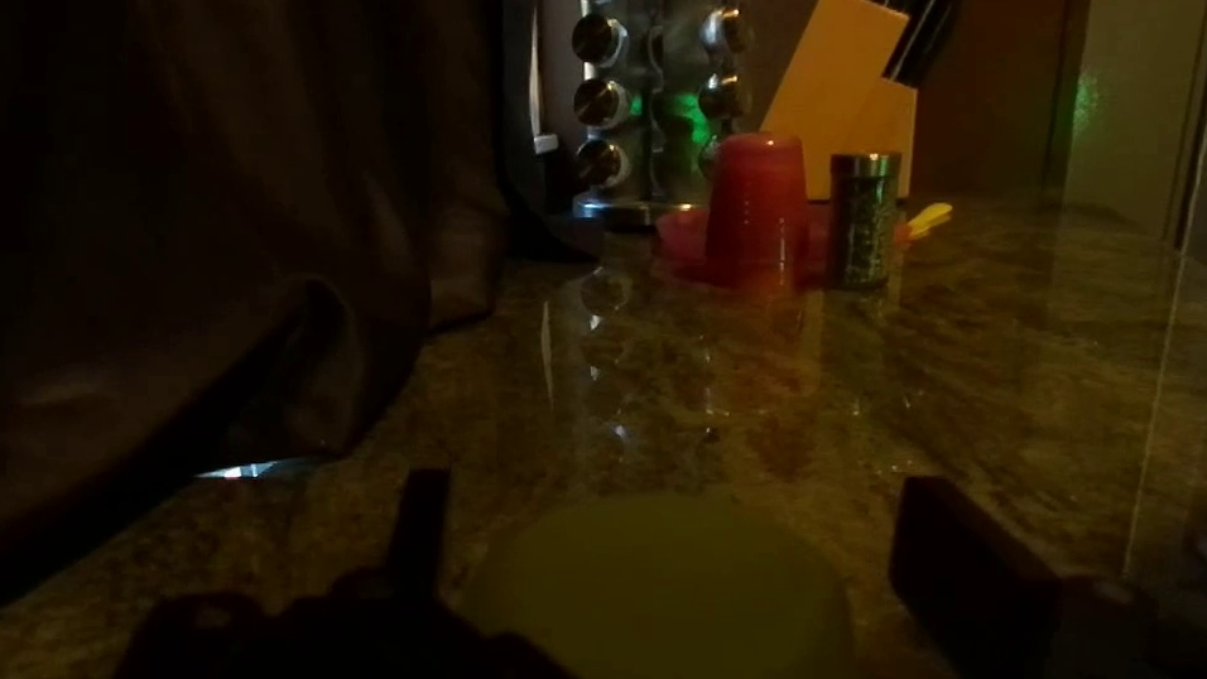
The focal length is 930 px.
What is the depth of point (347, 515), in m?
0.356
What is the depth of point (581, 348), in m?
0.549
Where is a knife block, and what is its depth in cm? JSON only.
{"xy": [841, 105], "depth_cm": 96.3}
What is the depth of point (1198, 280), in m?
0.608
